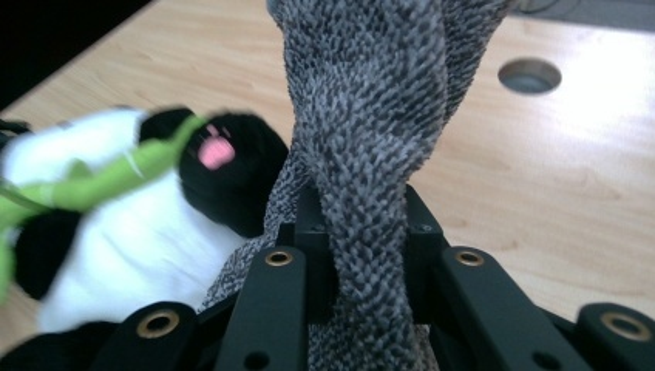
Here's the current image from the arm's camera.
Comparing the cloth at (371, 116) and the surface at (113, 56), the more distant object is the surface at (113, 56).
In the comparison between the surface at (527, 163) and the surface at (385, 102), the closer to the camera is the surface at (385, 102).
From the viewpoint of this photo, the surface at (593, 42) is 30.3cm away.
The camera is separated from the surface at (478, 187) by 24.4cm.
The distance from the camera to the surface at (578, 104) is 26.8cm.
